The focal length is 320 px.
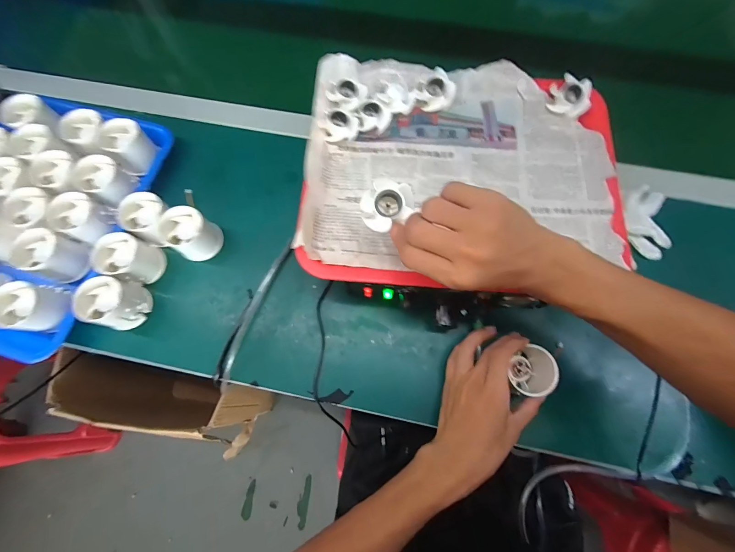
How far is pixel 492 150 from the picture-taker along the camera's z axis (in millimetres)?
357

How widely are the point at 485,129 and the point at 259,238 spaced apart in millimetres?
318

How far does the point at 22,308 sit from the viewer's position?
372 mm

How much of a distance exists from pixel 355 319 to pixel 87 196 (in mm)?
367

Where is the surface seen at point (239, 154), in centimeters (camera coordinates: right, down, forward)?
(-19.1, -18.1, 47.3)

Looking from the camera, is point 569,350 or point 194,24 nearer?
point 569,350

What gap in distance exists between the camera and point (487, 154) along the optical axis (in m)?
0.356

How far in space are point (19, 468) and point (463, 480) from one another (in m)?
1.448

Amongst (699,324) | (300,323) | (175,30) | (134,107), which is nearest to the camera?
(699,324)

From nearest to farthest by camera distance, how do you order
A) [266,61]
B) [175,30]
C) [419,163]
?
[419,163] < [175,30] < [266,61]

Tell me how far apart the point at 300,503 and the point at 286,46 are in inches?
55.90

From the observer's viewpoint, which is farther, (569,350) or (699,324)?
(569,350)

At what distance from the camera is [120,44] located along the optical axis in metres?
0.843

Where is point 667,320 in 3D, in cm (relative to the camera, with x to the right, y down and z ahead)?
(21.5, 3.2, 22.6)

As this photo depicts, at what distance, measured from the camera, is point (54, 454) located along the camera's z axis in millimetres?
885

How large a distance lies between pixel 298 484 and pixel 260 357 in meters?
0.826

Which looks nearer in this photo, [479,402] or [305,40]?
[479,402]

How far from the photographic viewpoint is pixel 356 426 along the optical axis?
52.4 centimetres

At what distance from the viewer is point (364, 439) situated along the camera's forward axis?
509 mm

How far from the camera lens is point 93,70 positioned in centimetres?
79.8

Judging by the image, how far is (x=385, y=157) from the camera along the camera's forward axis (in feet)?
1.181

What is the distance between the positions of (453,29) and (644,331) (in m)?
0.872

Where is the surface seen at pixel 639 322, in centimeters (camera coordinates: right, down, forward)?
(19.8, 3.4, 23.0)
